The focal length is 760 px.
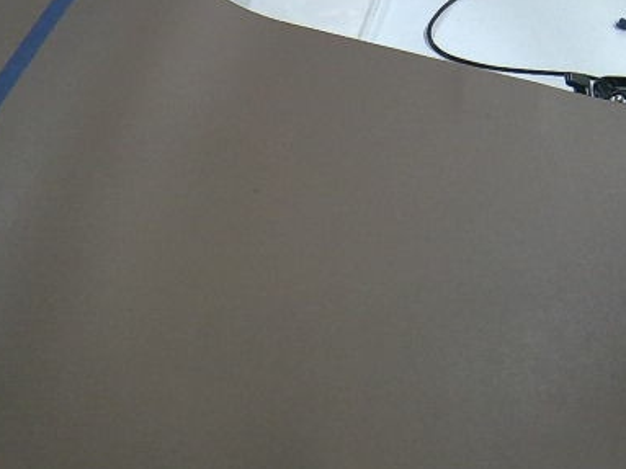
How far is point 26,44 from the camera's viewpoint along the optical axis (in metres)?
0.355

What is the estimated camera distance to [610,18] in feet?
2.079

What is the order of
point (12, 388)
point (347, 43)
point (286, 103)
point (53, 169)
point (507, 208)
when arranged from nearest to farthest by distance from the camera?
point (12, 388) → point (53, 169) → point (507, 208) → point (286, 103) → point (347, 43)

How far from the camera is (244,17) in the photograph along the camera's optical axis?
1.285 ft

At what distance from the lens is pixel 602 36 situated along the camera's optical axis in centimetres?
61.5

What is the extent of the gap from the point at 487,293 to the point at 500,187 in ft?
0.199

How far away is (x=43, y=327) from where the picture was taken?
0.263 metres

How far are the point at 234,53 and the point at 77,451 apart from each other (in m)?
0.210

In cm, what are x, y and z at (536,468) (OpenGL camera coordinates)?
(7.6, -8.0, -25.7)

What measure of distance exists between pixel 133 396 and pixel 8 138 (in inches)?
5.22

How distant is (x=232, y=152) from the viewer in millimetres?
330

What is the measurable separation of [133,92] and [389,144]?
0.118 meters

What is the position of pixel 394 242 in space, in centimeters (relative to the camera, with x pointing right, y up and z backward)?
(3.3, -0.3, -31.1)

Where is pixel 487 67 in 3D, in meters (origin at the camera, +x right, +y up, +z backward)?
(0.128, 0.122, -0.569)

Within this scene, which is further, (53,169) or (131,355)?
(53,169)

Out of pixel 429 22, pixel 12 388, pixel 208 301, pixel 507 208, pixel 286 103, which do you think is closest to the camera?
pixel 12 388

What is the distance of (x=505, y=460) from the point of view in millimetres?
257

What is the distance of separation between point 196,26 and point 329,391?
0.206 m

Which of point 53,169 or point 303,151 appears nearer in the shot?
point 53,169

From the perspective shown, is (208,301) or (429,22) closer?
(208,301)

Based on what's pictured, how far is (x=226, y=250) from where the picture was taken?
0.972 feet

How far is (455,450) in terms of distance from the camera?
0.257m

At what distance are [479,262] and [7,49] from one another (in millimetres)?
233
